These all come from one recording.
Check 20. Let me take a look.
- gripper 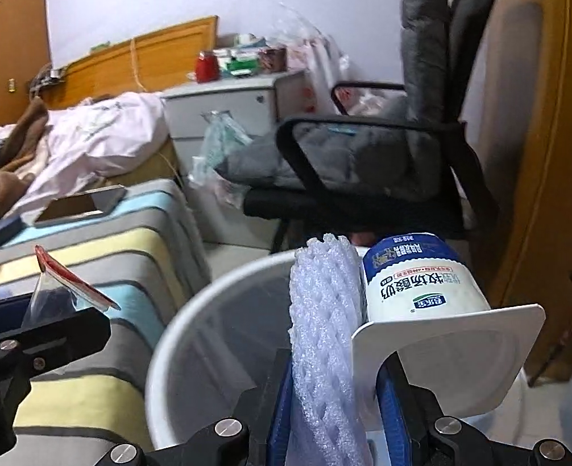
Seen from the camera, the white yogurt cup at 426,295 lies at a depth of 102 mm.
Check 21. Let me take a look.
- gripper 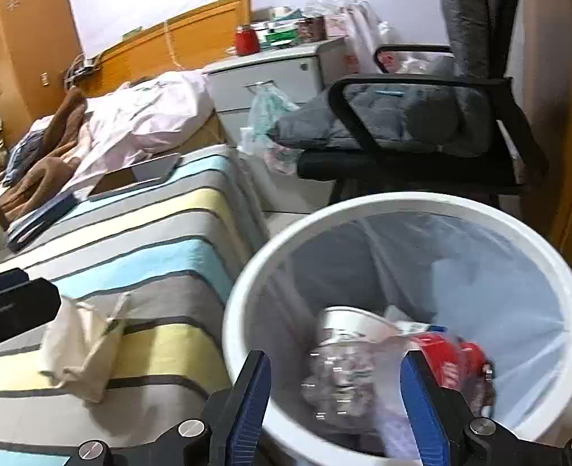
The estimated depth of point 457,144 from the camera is 533 mm.
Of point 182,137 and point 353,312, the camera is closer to point 353,312.
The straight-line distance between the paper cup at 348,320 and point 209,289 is 115 mm.
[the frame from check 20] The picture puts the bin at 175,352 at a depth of 220 mm.
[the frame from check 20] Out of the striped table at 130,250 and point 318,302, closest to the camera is point 318,302.
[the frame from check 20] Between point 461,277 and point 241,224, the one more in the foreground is point 461,277.
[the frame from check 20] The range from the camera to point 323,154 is 670 mm.
